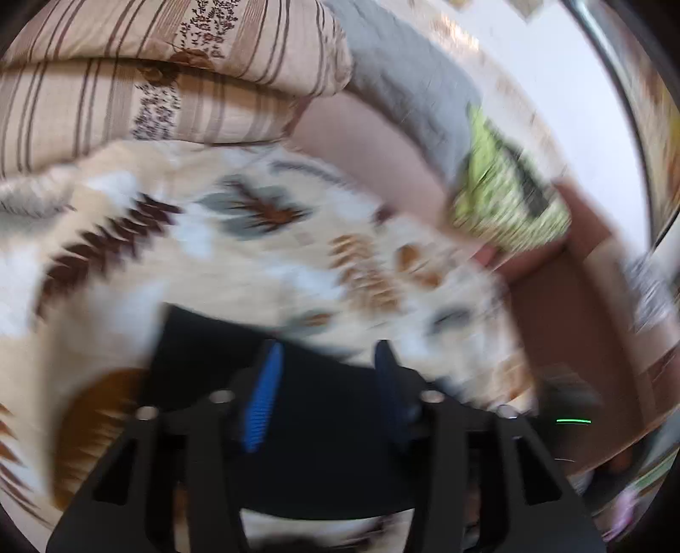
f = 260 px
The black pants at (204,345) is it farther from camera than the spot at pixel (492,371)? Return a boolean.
false

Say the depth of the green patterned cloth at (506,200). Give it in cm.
53.9 cm, roughly.

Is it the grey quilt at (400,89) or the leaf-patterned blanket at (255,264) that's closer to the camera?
The leaf-patterned blanket is nearer the lens.

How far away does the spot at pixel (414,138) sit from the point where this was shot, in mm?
Roughly 541 mm.

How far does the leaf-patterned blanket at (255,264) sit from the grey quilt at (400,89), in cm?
Approximately 51.2 cm.

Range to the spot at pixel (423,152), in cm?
About 56.0 cm from the camera.

